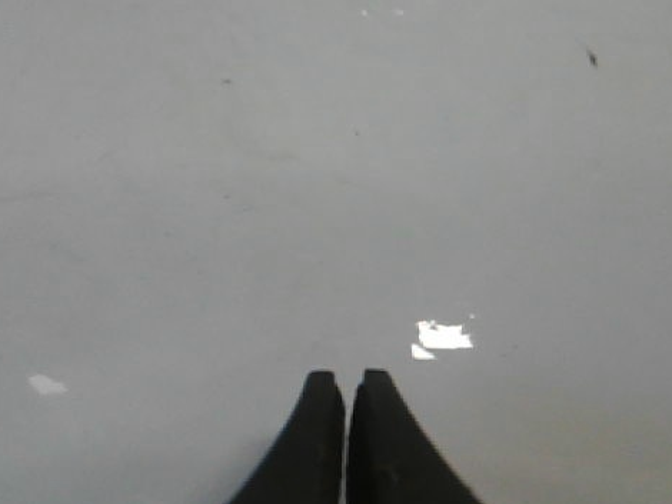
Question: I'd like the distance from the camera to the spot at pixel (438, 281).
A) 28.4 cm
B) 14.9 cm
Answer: B) 14.9 cm

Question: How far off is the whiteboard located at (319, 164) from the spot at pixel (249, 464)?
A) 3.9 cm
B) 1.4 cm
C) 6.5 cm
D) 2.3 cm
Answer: C) 6.5 cm

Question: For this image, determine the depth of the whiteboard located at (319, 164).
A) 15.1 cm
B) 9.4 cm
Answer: A) 15.1 cm

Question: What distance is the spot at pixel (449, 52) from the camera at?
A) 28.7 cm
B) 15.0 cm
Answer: B) 15.0 cm

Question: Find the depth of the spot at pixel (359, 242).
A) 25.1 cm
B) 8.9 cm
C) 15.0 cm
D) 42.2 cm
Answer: C) 15.0 cm

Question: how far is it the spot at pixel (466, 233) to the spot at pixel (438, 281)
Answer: 1.2 cm.

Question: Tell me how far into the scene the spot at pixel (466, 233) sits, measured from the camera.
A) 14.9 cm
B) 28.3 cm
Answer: A) 14.9 cm

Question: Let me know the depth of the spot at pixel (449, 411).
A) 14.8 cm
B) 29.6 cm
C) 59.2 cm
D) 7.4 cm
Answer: A) 14.8 cm

